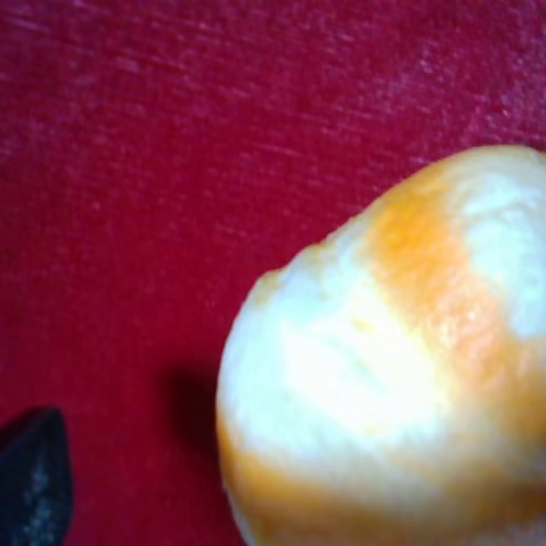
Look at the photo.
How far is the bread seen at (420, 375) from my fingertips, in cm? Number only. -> 3.0
